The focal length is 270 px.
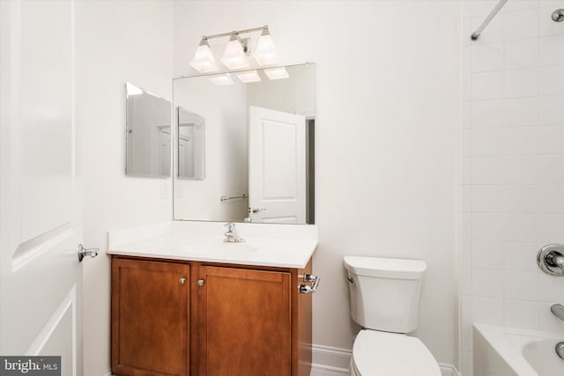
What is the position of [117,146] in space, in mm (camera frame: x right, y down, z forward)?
(-928, -234, 1542)

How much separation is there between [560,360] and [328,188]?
141cm

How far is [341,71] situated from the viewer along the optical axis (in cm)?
175

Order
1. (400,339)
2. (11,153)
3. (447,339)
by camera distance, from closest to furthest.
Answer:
1. (11,153)
2. (400,339)
3. (447,339)

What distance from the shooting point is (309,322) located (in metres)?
1.67

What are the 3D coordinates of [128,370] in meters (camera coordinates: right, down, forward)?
(-0.84, 1.00, 1.50)

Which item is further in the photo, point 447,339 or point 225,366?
point 447,339

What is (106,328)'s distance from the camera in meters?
1.50

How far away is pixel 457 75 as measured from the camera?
1582 mm

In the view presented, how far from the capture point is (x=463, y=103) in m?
1.52

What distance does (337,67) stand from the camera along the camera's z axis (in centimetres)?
175

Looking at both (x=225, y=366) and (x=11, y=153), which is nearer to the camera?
(x=11, y=153)

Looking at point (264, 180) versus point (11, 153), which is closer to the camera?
point (11, 153)

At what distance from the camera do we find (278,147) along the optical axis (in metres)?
1.83

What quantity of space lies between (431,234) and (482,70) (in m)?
0.96

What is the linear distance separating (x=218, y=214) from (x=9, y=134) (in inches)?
59.2

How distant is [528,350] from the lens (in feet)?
4.38

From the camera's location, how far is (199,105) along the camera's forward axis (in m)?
1.99

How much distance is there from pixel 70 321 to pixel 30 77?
1.99 ft

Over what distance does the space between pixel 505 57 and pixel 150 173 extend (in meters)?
2.15

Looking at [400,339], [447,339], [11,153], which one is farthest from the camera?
[447,339]

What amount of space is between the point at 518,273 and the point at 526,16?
1.35m

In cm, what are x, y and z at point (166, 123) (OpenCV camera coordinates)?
(-82, -45, 192)
